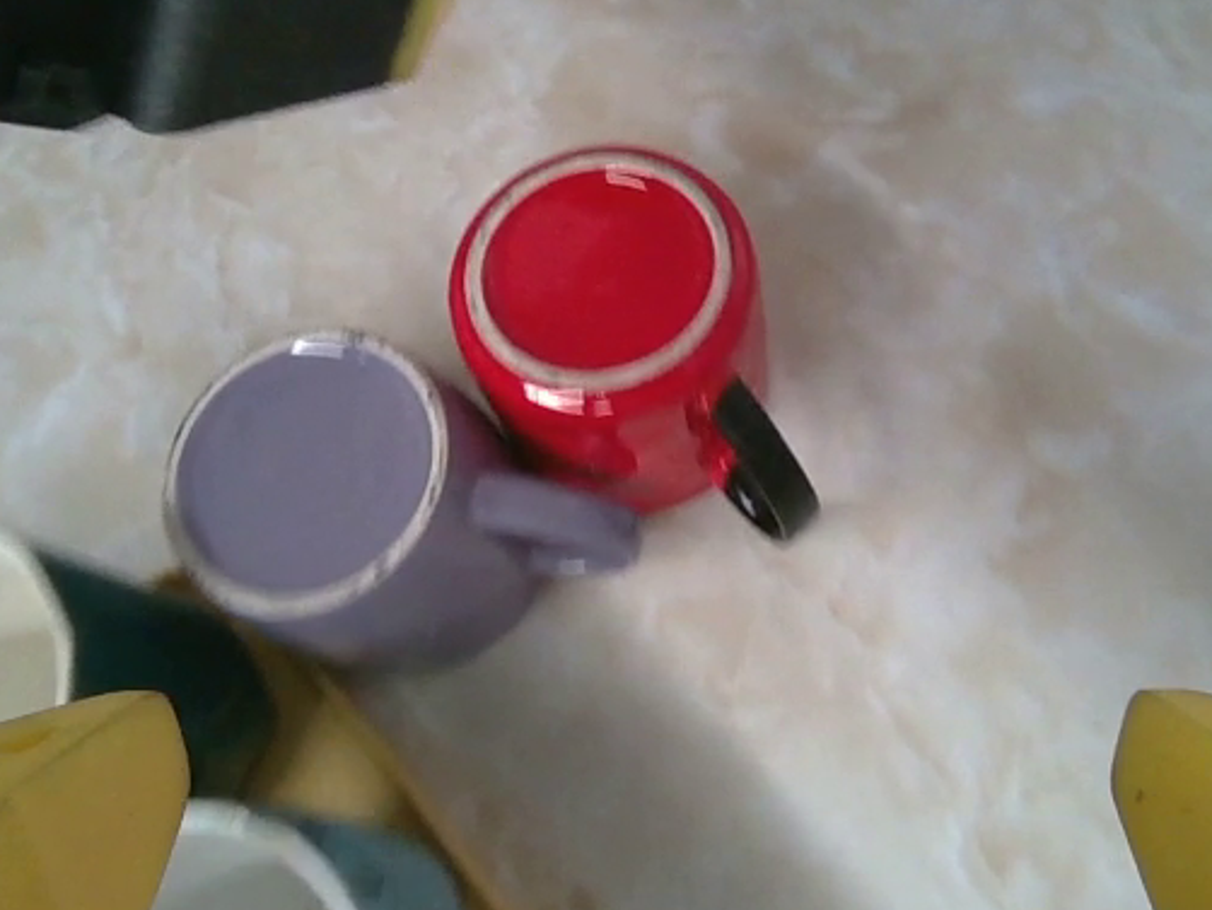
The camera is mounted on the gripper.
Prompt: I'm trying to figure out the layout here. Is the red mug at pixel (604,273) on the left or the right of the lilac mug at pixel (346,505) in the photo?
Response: right

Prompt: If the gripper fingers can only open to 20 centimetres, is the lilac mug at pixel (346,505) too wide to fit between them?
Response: no

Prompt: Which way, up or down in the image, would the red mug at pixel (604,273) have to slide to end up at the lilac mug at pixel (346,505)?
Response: down

